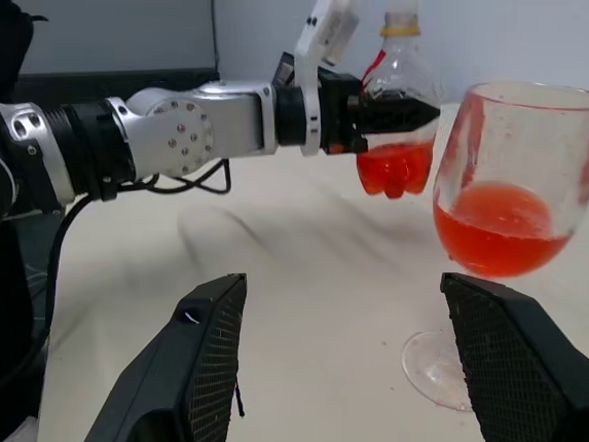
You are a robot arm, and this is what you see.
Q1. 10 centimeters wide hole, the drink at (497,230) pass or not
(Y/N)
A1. Y

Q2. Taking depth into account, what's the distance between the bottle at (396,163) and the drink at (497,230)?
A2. about 16.8 centimeters

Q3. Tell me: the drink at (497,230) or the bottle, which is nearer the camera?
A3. the drink

